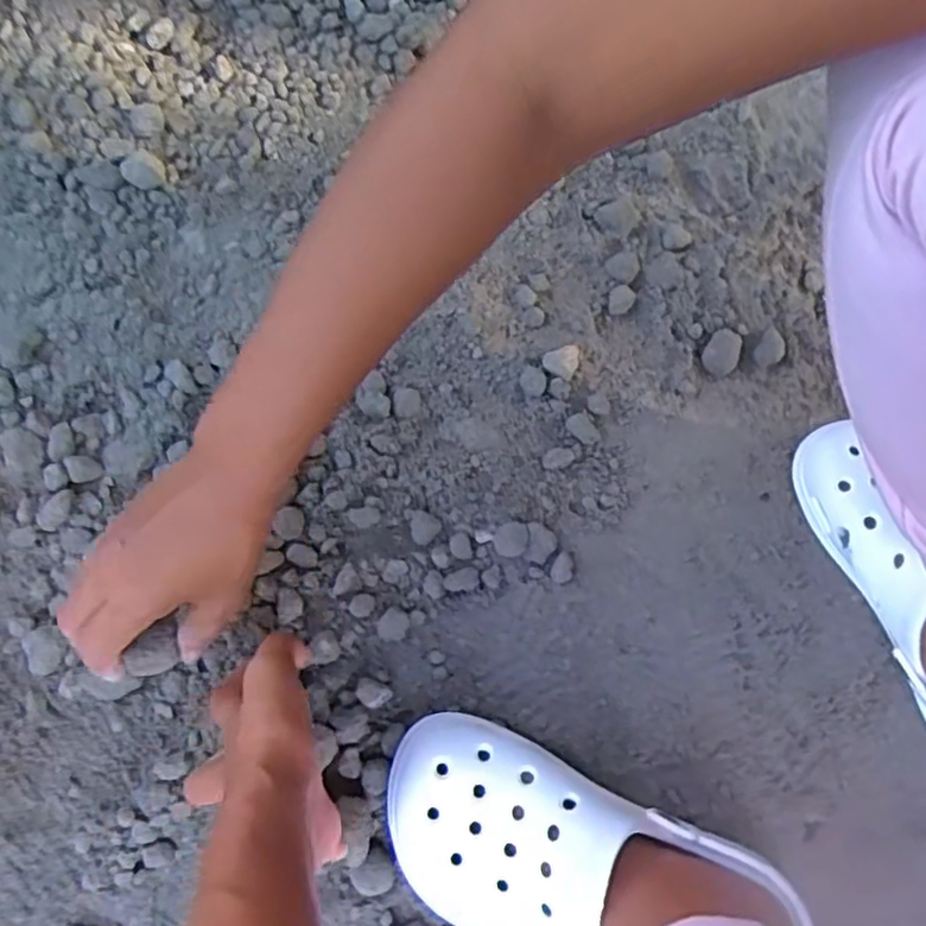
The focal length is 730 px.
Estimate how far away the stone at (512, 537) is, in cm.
48.0
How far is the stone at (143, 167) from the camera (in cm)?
52.4
